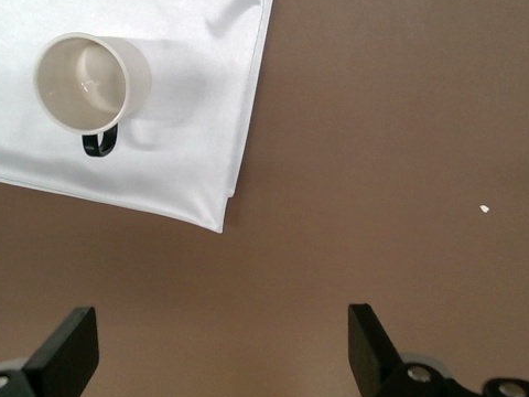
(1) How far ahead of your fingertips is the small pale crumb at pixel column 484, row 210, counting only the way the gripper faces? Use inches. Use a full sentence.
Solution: Along where the gripper points, the separation between its tips and the small pale crumb at pixel column 484, row 210 is 12.9 in.
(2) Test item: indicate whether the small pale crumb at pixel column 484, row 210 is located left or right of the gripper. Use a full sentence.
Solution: Compared with the jaws, the small pale crumb at pixel column 484, row 210 is off to the right.
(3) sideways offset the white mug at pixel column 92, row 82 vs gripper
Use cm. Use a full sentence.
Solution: The left/right gap between the gripper fingers and the white mug at pixel column 92, row 82 measures 16.7 cm left.
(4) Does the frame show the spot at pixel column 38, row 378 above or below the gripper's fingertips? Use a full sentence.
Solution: In the frame, the spot at pixel column 38, row 378 is below the gripper's fingertips.
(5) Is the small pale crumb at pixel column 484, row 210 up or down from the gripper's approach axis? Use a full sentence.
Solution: For pointing at the small pale crumb at pixel column 484, row 210, the required vertical shift in the tool frame is down.
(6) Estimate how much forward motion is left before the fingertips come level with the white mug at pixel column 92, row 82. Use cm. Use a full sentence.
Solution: Ignoring sideways offset, the white mug at pixel column 92, row 82 is ahead of the fingertips along the approach axis by 33.4 cm.
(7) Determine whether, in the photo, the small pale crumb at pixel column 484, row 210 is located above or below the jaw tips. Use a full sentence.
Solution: The small pale crumb at pixel column 484, row 210 appears above the jaw tips in the photo.
